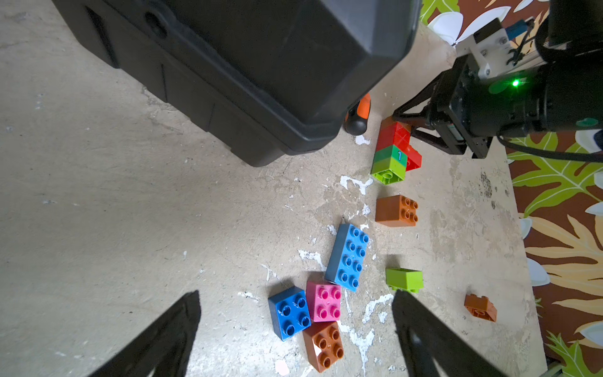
* **the lime brick @ (404, 279) L/R of the fingertips:** right
* **Cam-frame gripper up/down to face the tipped brown brick @ (481, 307):** down
* **fingertip-to-long blue brick @ (348, 256) distance (mm):** 155
* **distance from camera to the lime brick @ (404, 279) (mm):** 261
* **the pink brick @ (323, 302) left/right from fingers (mm; positive means left):** -24
* **the tipped brown brick @ (481, 307) lateral side vs the fingertips:** right
